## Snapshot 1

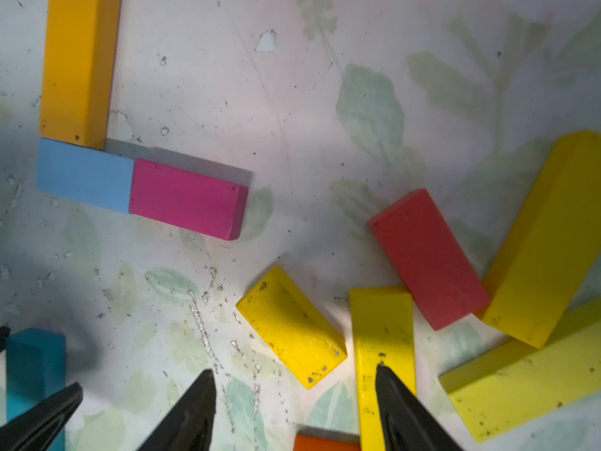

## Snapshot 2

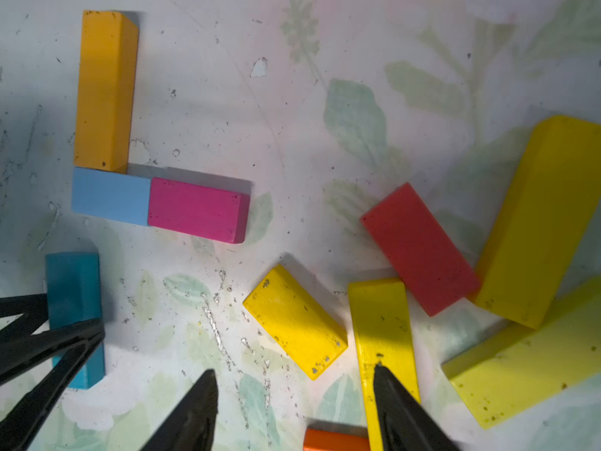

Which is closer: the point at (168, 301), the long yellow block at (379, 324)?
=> The long yellow block at (379, 324), I think.
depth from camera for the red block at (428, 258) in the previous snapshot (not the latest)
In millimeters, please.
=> Maybe 125 mm.
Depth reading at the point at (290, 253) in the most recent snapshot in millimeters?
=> Depth: 158 mm.
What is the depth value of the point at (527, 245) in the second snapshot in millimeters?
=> Depth: 125 mm.
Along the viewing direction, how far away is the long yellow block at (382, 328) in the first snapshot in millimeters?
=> The long yellow block at (382, 328) in the first snapshot sits about 131 mm away.
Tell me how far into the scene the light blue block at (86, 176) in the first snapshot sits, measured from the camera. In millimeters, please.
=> It's about 137 mm away.
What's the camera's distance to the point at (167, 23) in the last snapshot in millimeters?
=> 163 mm or so.
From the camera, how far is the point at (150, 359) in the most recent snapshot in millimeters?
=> It's roughly 178 mm from the lens.
